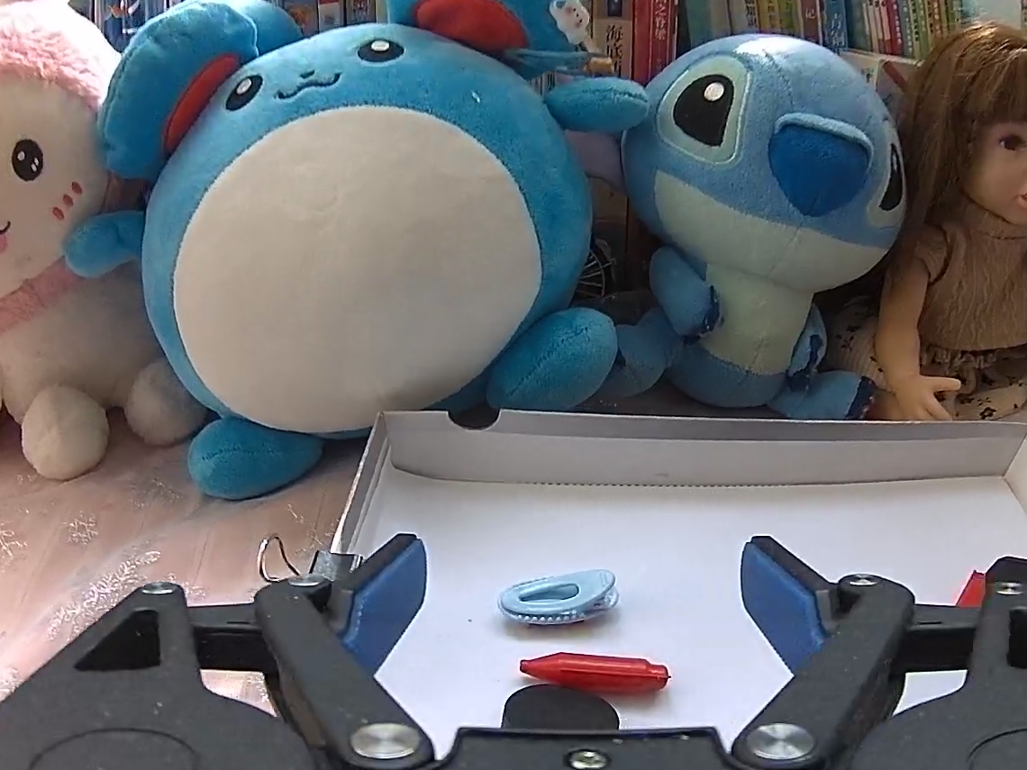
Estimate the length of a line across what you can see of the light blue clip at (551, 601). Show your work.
True size ~ 3.8 cm
Endpoints: (501, 609), (616, 591)
Size in the image = sqrt((616 - 501)**2 + (609 - 591)**2) = 116 px
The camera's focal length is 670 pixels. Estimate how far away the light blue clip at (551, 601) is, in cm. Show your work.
Depth = focal length * true size / size in the image = 670 * 3.8 / 116 = 21.9 cm
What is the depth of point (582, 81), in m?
0.27
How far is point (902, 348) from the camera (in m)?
0.32
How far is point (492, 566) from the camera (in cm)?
23.4
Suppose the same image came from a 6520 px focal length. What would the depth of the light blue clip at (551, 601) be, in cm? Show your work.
Depth = focal length * true size / size in the image = 6520 * 3.8 / 116 = 213.6 cm
